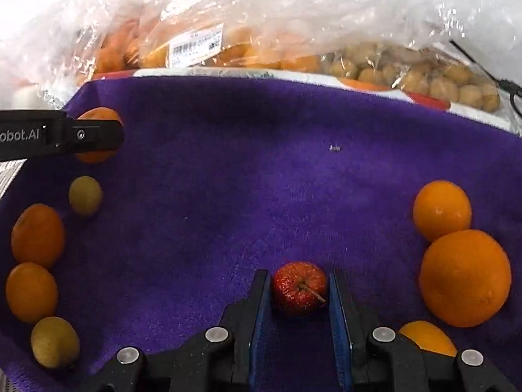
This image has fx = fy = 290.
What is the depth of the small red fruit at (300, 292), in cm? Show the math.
Physical size ≈ 2.2 cm
Edge pixels: (300, 262), (300, 316)
Apparent size = 316 - 262 = 54 px
Depth = focal length · physical size / apparent size = 290 · 2.2 / 54 = 11.8 cm
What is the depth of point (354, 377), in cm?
6.6
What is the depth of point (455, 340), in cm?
11.0
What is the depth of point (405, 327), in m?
0.104
